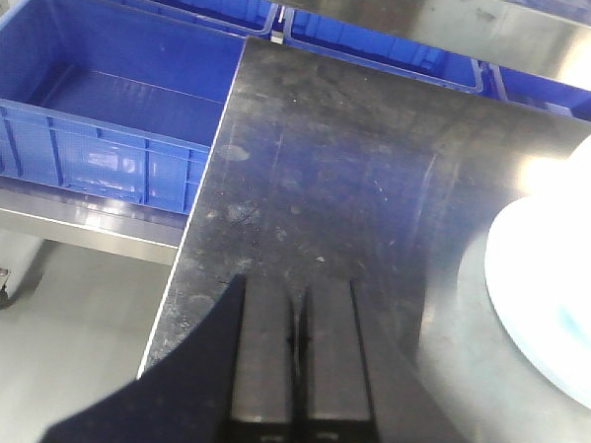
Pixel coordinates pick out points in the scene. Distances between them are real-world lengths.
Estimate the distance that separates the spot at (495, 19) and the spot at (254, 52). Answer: ~222mm.
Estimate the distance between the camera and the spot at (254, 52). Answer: ~476mm.
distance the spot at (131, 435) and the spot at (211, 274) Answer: ~255mm.
